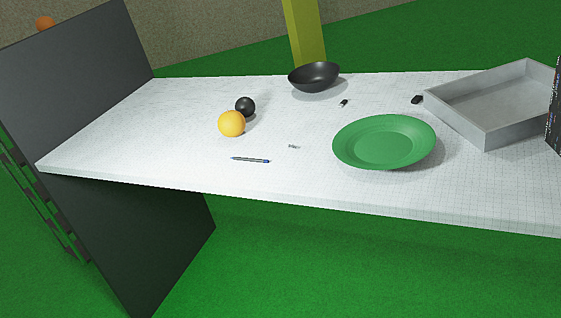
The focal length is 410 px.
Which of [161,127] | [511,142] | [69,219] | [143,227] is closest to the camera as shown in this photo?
[511,142]

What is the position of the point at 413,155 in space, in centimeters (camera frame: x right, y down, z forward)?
(26.6, -0.7, 81.9)

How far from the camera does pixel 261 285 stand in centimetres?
166.5

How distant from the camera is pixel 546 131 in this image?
77.4 cm

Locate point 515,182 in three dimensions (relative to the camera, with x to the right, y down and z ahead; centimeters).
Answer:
(40.7, 4.1, 71.2)

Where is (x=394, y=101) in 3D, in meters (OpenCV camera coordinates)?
(0.287, -0.146, 1.034)

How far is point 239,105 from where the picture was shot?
109.7 centimetres

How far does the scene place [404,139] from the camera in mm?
881

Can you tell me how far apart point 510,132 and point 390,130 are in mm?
235

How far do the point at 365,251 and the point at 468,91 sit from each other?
903mm

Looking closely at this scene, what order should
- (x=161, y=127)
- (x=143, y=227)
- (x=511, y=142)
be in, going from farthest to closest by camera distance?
(x=143, y=227) > (x=161, y=127) > (x=511, y=142)

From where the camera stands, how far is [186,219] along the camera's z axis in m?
1.806

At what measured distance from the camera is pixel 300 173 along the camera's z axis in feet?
2.838

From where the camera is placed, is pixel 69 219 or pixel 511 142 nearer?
pixel 511 142

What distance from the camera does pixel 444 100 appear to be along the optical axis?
0.976 meters

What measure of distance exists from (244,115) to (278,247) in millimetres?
879

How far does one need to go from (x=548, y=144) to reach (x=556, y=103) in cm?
8.8

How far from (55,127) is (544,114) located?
125.7cm

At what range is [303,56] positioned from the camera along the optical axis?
2827 mm

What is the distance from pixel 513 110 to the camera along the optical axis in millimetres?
883

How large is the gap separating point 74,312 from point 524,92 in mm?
1845

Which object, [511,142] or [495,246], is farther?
[495,246]
